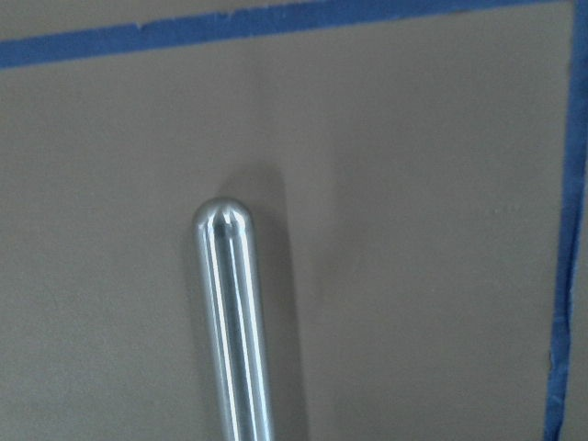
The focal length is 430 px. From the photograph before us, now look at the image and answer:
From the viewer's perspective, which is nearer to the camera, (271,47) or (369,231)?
(271,47)

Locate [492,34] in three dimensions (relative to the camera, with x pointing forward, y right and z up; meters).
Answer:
(0.161, 0.075, 0.071)

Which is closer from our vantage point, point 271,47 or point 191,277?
point 271,47

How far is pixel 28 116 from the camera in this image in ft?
0.55

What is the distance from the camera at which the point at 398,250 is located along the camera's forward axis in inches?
7.31

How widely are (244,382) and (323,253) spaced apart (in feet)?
0.22

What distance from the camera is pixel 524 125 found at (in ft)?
0.56

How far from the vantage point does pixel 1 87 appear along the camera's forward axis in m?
0.17

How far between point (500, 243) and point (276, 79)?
11.7 centimetres

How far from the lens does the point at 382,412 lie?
0.687ft

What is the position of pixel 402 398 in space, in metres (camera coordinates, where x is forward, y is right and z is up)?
(0.207, 0.052, -0.085)

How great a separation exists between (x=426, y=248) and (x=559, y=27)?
0.10 m

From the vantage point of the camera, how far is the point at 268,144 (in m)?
0.17

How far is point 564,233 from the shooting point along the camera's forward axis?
184 mm

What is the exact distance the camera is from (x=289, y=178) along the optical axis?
0.18 metres

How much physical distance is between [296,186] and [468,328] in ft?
0.34

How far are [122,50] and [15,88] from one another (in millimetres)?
46

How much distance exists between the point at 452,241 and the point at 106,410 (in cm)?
18.2

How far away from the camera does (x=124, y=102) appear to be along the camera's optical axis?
16.7cm

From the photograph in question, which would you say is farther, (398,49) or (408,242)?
(408,242)

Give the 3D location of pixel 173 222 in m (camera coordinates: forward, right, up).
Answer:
(0.180, -0.051, 0.000)
